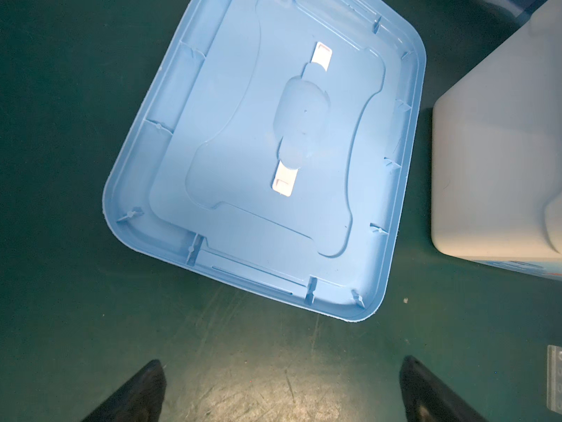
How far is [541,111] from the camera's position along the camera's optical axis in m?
0.19

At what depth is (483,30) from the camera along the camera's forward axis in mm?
372

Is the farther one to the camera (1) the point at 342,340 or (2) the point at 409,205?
(2) the point at 409,205

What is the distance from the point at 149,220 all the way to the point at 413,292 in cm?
26.1

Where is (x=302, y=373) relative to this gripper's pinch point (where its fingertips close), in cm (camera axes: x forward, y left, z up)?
(10.4, -2.0, -7.2)

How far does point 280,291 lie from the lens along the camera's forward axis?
0.20m

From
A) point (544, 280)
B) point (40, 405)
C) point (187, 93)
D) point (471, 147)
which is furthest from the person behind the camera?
point (544, 280)

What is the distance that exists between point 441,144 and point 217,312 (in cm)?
28.7

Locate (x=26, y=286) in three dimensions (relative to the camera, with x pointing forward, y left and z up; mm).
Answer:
(149, 165, -45)

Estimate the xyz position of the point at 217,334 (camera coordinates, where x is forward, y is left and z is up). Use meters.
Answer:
(0.179, 0.050, -0.091)

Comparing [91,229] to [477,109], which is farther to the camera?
[477,109]

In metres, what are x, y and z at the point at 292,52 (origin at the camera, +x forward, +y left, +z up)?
(0.247, -0.011, 0.145)

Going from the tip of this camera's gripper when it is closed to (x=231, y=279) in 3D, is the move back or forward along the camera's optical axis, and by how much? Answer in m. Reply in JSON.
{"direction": "forward", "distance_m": 0.091}

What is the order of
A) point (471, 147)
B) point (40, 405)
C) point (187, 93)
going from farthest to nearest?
point (471, 147) > point (187, 93) > point (40, 405)

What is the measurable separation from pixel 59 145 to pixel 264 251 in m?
0.17

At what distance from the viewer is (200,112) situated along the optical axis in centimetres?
20.3

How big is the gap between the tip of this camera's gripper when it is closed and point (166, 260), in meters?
0.11

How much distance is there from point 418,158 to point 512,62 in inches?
3.95

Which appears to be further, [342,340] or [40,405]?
[342,340]

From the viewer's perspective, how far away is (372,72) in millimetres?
279

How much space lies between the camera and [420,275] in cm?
25.4

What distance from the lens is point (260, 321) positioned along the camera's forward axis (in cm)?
19.1

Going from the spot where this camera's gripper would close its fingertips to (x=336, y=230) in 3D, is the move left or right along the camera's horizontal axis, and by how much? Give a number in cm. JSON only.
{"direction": "right", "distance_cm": 5.4}

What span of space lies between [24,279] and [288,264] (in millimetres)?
181

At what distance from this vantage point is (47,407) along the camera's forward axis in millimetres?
139

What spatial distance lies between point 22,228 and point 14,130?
63 millimetres

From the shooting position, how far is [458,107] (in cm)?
26.1
